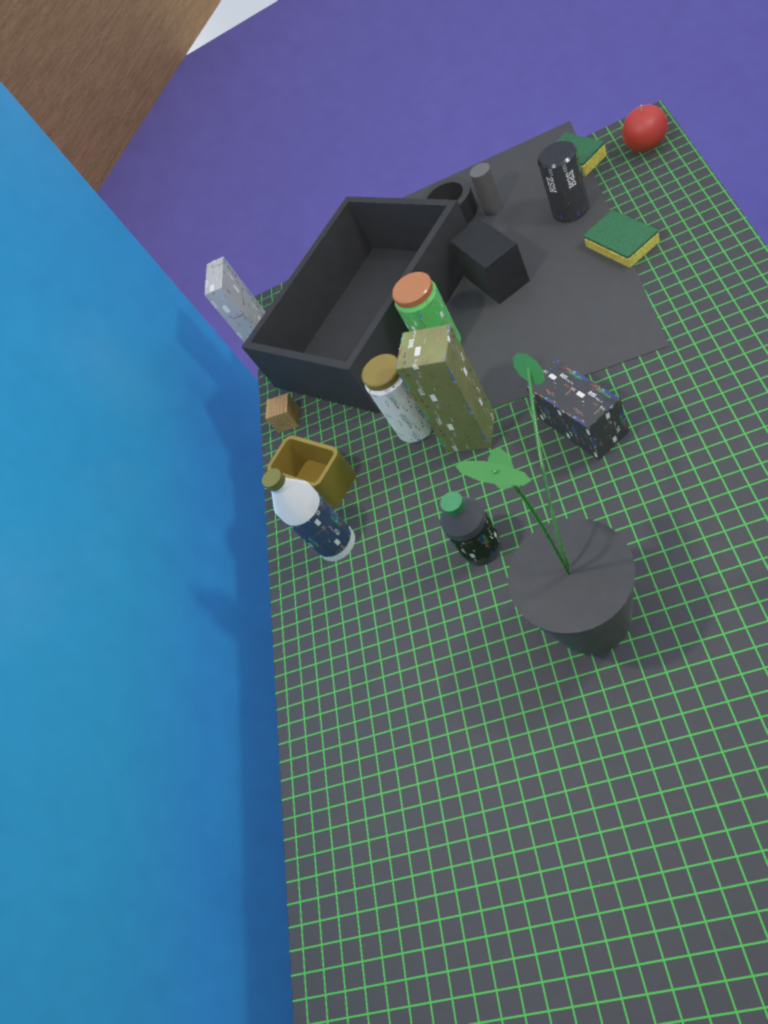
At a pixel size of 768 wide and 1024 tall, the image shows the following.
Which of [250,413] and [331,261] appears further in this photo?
[250,413]

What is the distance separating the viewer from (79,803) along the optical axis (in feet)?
2.798

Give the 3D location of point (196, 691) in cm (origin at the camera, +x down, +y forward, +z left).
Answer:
(27.6, 114.2, 28.8)

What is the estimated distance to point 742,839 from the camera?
2.531 ft

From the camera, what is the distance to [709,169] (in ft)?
4.120

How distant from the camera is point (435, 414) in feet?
3.605

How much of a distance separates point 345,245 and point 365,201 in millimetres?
92

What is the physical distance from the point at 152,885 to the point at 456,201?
1.147 m

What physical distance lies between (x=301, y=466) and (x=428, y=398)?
1.051 feet

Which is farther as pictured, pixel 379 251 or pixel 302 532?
pixel 379 251

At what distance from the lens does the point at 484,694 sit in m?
0.963

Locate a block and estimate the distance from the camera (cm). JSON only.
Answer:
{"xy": [282, 413], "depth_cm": 132.9}

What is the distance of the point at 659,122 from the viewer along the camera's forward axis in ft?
4.216

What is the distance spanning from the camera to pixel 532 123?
3.057m

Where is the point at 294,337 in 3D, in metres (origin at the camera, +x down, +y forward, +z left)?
(-0.334, 1.422, 0.171)

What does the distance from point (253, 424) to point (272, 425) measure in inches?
14.91

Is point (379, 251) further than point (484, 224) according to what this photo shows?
Yes

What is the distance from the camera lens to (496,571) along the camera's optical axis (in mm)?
1044
